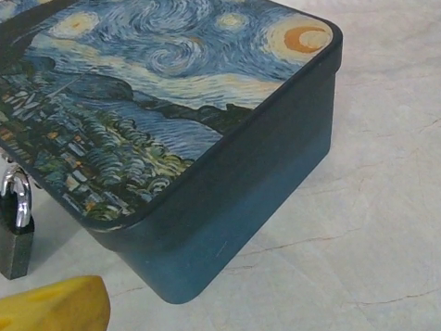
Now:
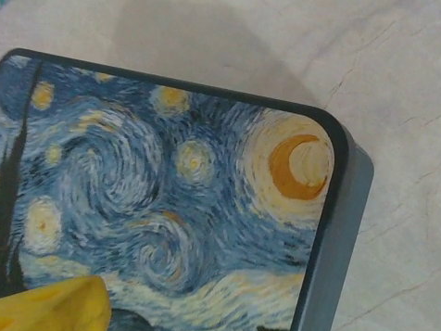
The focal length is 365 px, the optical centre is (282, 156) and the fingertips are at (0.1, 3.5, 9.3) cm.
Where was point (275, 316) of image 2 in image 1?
[246, 100]
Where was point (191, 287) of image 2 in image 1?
[185, 75]
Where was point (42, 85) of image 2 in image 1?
out of view
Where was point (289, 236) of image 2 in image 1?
[281, 65]
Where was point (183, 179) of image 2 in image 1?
[218, 26]
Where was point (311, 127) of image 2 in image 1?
[323, 26]
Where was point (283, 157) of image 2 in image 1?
[297, 33]
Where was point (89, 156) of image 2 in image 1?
[149, 3]
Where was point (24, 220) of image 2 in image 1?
[61, 19]
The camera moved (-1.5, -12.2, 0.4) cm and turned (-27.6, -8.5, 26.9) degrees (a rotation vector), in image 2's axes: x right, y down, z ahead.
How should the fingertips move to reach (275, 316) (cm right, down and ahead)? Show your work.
In image 1: (246, 100)
Lens distortion: small
With the camera's turn undone = (246, 100) rotated by (27.6, 8.5, -26.9) degrees = (225, -87)
Shift in y = -87 - 316 = -403 px
Pixels from centre = -87 - 156 = -243 px
Depth = (focal length * move down - pixels from centre * move ahead) / shift = (365 * (-12.2) - (-243) * 0.4) / (-403) = (-4453 - (-97.2)) / (-403) = -4355.8 / (-403) = 10.8 cm
Right of the camera = (x - centre x) * depth / focal length = (275 - 282) * 10.8 / 365 = -0.2 cm
Down from the camera = (y - centre y) * depth / focal length = (316 - 156) * 10.8 / 365 = 4.7 cm
From the fingertips = (right, down, depth) - fingertips = (-0.2, 4.7, 10.8) - (0.1, 3.5, 9.3) = (-0.3, 1.2, 1.5) cm
Between the fingers? maybe
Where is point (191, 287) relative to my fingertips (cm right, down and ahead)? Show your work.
In image 1: (185, 75)
Lens distortion: small
With the camera's turn undone = (185, 75) rotated by (27.6, 8.5, -26.9) degrees = (149, -78)
Shift in y = -78 - 287 = -365 px
Pixels from centre = -78 - 156 = -234 px
Depth = (focal length * move down - pixels from centre * move ahead) / shift = (365 * (-12.2) - (-234) * 0.4) / (-365) = (-4453 - (-93.6)) / (-365) = -4359.4 / (-365) = 11.9 cm
Right of the camera = (x - centre x) * depth / focal length = (191 - 282) * 11.9 / 365 = -3.0 cm
Down from the camera = (y - centre y) * depth / focal length = (287 - 156) * 11.9 / 365 = 4.3 cm
From the fingertips = (right, down, depth) - fingertips = (-3.0, 4.3, 11.9) - (0.1, 3.5, 9.3) = (-3.1, 0.8, 2.6) cm
Between the fingers? no
